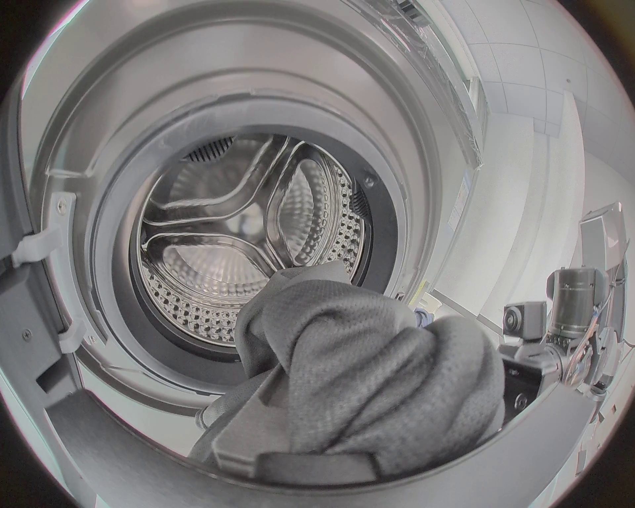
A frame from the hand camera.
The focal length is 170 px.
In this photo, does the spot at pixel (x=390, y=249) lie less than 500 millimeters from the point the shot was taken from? yes
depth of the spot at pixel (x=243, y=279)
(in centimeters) Looks like 43.0 centimeters.
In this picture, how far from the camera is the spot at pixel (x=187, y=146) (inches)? Its depth is about 2.7 inches.
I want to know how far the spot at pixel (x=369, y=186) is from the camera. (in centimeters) Around 16.0 centimeters.
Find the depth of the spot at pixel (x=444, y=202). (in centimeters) Estimated at 20.7 centimeters.
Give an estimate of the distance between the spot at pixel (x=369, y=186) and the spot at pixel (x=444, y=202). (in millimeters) Approximately 139 millimeters.
